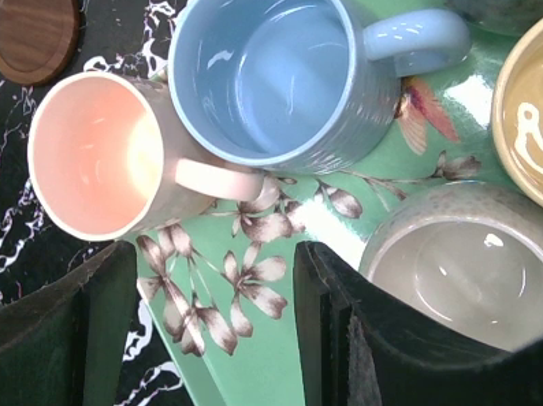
Question: Suppose the pink mug @ (119, 170) stays put and the blue mug @ (286, 82) gets nudged away from it. Seen from the camera, does the blue mug @ (286, 82) slide left or right? Answer in JSON.
Answer: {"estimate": "right"}

Question: An arrow drawn on the photo from the pink mug @ (119, 170) to the blue mug @ (286, 82) points which way horizontally, left or right? Answer in JSON.
Answer: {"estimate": "right"}

Question: If the photo were a map with north at the top, would the blue mug @ (286, 82) be south of the pink mug @ (119, 170)? Answer in JSON.
Answer: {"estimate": "no"}

Question: Is the off-white mug @ (471, 253) lost if only the right half of the frame is kept? Answer in JSON.
Answer: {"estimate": "no"}

